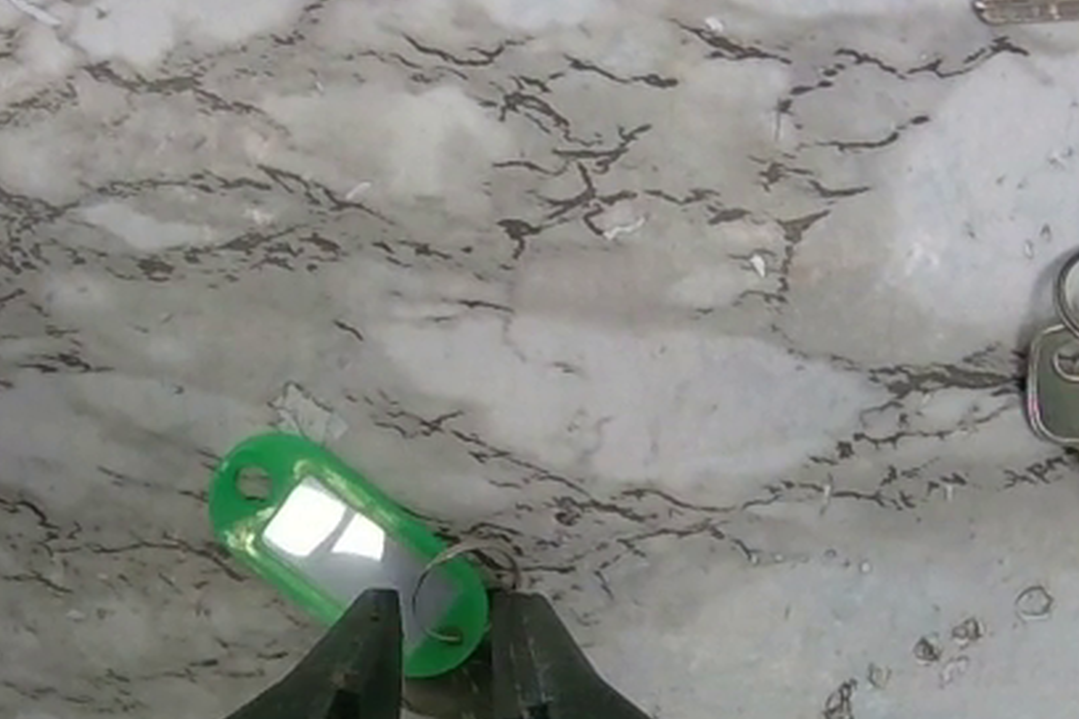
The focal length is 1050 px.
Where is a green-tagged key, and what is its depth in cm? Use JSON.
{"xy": [292, 511], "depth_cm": 16.1}
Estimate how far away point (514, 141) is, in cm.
15.3
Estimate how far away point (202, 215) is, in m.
0.154
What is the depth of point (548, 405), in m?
0.161
